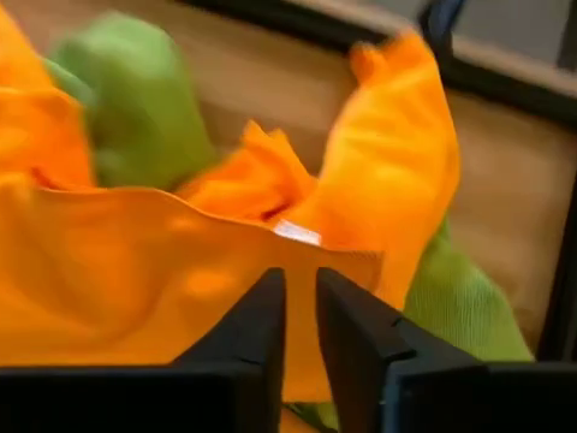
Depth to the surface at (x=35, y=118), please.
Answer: Somewhere near 0.220 m.
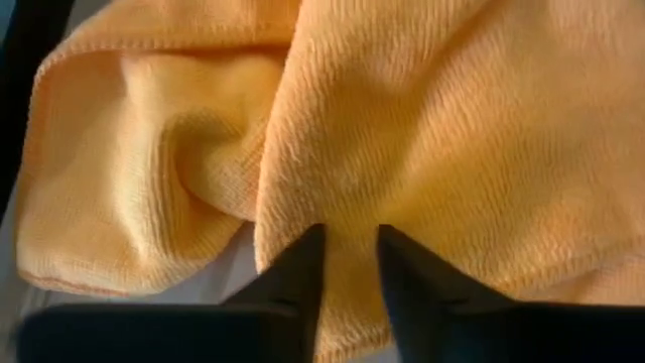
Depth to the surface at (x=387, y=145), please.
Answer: Somewhere near 0.094 m.
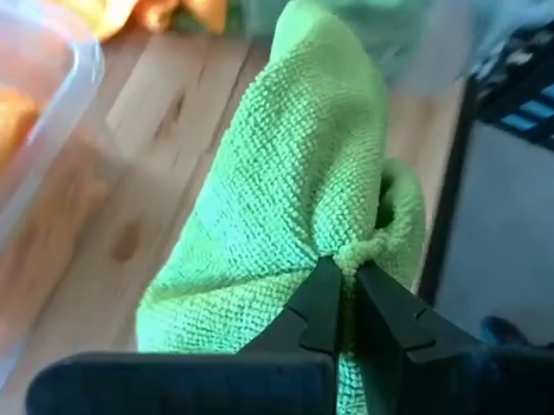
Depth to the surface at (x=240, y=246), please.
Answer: Somewhere near 0.113 m.
